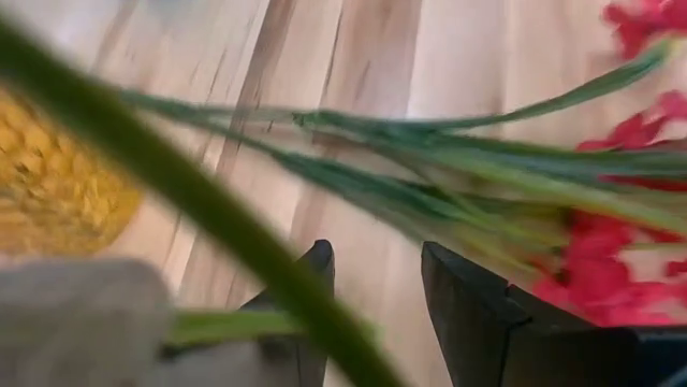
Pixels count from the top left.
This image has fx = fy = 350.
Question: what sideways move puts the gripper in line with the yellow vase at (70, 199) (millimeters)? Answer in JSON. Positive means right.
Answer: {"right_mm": -122}

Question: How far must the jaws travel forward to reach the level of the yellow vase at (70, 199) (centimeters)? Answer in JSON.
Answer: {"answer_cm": 3.1}

